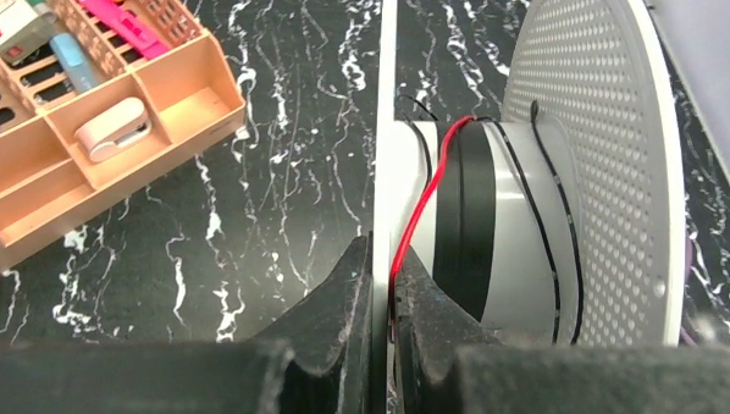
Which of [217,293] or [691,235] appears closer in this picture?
[217,293]

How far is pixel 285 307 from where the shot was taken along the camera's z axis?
1.711ft

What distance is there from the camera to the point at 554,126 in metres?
0.173

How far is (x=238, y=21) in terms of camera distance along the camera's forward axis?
633 mm

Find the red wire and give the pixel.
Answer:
[420,209]

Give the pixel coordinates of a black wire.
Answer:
[543,235]

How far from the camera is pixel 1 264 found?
461 mm

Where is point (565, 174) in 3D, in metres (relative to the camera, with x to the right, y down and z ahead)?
(0.064, -0.010, 0.164)

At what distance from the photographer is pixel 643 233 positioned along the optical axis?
121 millimetres

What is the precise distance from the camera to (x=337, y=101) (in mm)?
624

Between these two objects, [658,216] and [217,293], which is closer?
[658,216]

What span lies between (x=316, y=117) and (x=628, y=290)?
20.16 inches

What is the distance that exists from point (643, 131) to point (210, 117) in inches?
20.21

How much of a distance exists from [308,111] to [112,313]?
0.946 feet

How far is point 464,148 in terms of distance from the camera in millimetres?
175

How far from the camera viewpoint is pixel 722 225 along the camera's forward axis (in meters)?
0.704

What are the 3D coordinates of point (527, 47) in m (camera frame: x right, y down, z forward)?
(0.064, -0.062, 0.201)

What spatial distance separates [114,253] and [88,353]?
1.690 feet

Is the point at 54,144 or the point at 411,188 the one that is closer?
the point at 411,188
